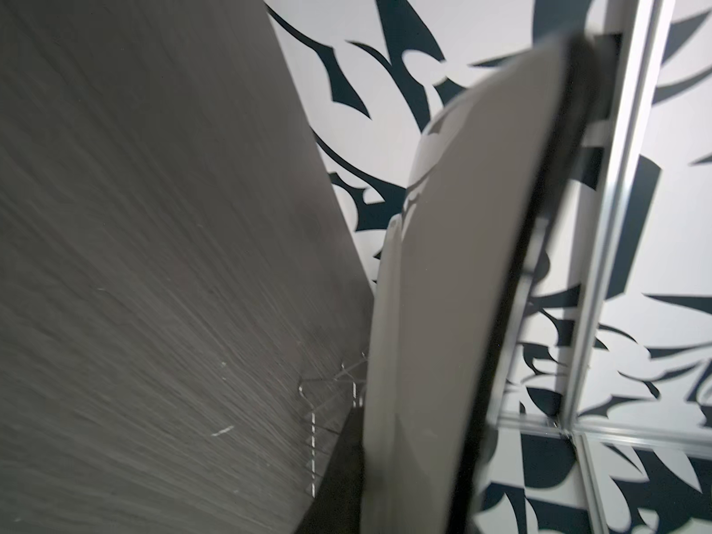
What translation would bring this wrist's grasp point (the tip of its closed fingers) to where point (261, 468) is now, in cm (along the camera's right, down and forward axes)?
(-10.6, 15.2, 24.0)

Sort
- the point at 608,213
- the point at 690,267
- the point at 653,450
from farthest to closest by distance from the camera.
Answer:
the point at 653,450 > the point at 690,267 > the point at 608,213

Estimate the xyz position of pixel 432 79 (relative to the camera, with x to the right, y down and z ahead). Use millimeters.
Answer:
(103, -234, 382)

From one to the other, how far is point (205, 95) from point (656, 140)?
1.714 feet

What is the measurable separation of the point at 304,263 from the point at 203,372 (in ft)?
0.581

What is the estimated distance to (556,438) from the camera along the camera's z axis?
0.797 metres

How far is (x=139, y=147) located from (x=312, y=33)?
0.912 ft

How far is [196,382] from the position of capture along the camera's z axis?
0.885 ft

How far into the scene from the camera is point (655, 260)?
17.12 inches

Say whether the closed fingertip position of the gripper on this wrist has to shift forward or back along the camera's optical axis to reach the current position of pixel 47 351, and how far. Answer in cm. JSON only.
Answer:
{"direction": "forward", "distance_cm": 9.4}

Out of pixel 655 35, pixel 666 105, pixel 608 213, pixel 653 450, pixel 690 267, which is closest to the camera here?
pixel 655 35

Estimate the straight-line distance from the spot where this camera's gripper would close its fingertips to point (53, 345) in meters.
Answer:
0.205

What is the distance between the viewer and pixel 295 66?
42.1cm

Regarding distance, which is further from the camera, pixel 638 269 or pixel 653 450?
pixel 653 450

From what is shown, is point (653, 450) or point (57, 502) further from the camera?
point (653, 450)

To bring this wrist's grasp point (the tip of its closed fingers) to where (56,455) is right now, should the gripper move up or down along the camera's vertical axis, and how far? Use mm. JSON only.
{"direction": "down", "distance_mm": 53}

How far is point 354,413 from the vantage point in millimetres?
90

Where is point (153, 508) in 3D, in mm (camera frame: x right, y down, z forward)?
(-145, 164, 238)

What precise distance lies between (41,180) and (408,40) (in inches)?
14.72

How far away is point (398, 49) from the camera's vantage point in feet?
1.220

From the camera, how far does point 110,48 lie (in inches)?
8.53

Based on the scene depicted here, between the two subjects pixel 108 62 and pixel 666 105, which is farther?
pixel 666 105

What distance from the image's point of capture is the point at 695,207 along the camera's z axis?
37.0 centimetres

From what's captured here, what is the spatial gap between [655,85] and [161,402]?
57.8 centimetres

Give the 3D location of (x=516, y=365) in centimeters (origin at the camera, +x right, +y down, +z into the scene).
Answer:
(40.3, 22.8, 71.5)

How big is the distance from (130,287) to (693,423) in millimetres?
1109

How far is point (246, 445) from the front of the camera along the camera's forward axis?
1.042 ft
